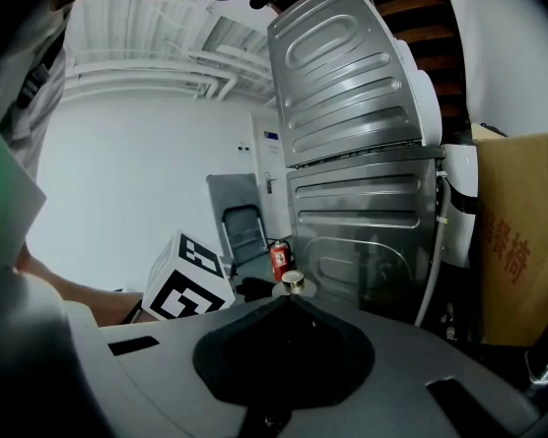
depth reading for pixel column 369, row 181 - 35.5 cm
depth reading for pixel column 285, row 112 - 50.4 cm
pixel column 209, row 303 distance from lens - 10.9 cm
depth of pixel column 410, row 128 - 24.0 cm
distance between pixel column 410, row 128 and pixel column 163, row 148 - 198.1 cm
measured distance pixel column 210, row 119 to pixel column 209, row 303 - 220.0 cm
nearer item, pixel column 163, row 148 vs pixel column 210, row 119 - pixel column 163, row 148
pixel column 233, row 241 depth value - 172.9 cm
